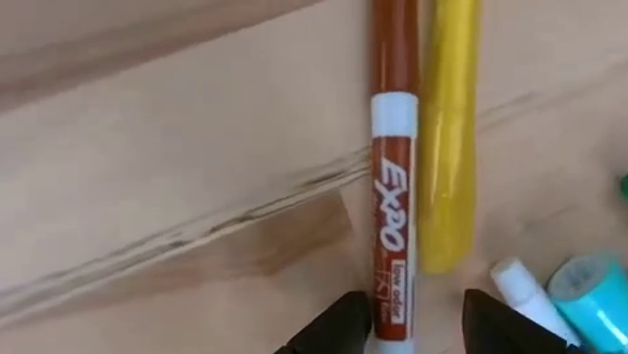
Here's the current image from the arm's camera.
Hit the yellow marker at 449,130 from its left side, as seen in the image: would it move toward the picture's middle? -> No.
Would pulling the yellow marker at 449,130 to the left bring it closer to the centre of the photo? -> Yes.
